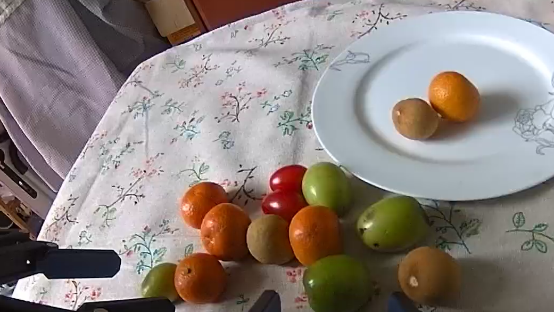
<question>If you rotated this photo by 180 degrees, would the brown fruit at x=430, y=275 be the lower of the two, compared with the pear-shaped green fruit at x=391, y=224?</question>
<answer>no</answer>
<question>Should a centred tool travel towards or away from the right side of the frame to grab the brown fruit at x=430, y=275?</question>
<answer>towards</answer>
<question>To close the gap between the brown fruit at x=430, y=275 and the orange fruit at x=315, y=226 by moving only the brown fruit at x=430, y=275, which way should the arm slide it in the image, left or right?</question>
<answer>left</answer>
